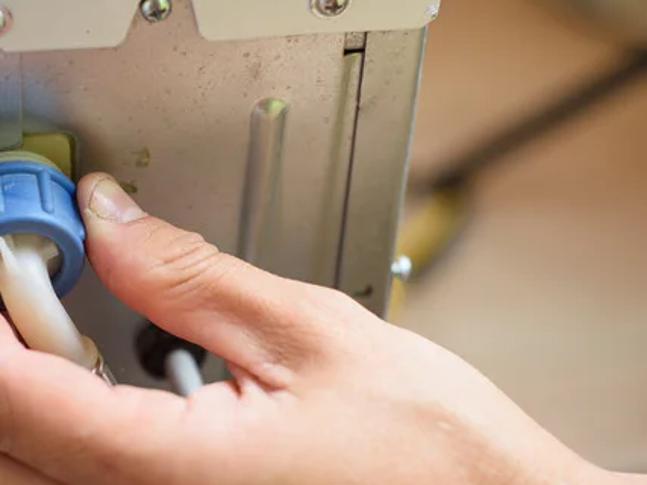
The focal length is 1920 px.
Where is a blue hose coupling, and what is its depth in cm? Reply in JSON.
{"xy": [18, 212], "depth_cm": 41.2}
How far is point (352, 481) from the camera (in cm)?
39.1
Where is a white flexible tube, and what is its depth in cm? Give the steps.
Location: (35, 296)
Edge pixels: (0, 238), (88, 369)
Apparent size = √((88 - 0)² + (369 - 238)²) = 158 px
Physical size ≈ 3.4 cm
Distance from the camera = focal length · physical size / apparent size = 1920 · 3.4 / 158 = 41.3 cm
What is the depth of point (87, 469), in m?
0.39
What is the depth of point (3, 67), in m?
0.42
